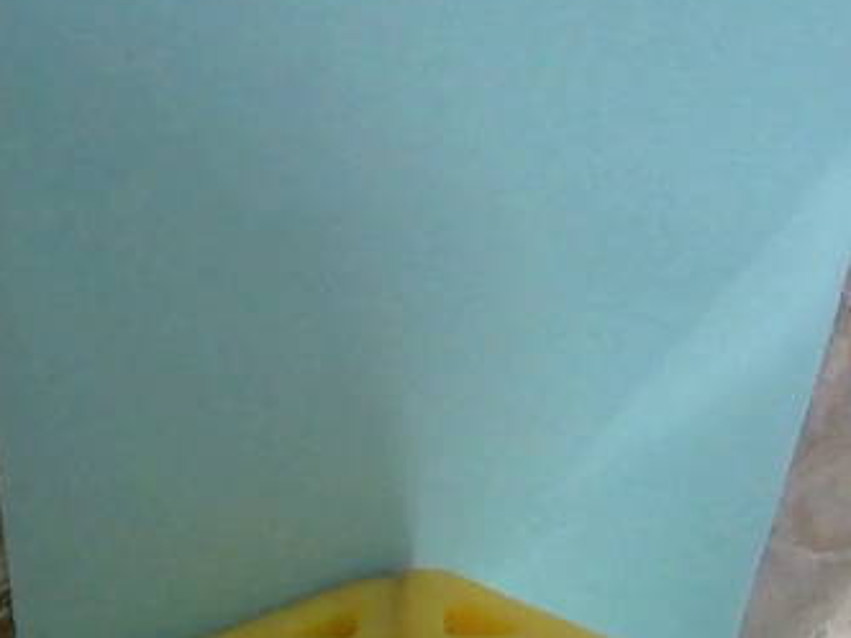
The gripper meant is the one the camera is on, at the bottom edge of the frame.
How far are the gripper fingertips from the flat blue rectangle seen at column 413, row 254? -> 3.9 centimetres.
